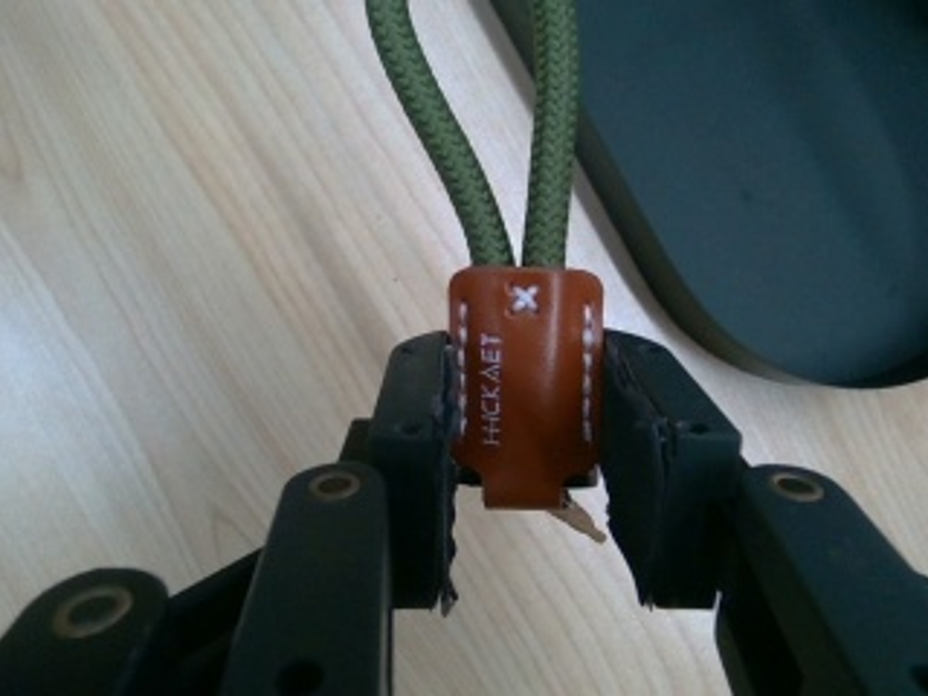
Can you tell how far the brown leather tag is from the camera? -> 9.0 cm
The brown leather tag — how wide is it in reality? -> 2.1 cm
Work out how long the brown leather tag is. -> 3.5 cm
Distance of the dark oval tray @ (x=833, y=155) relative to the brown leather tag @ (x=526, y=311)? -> 21.2 cm
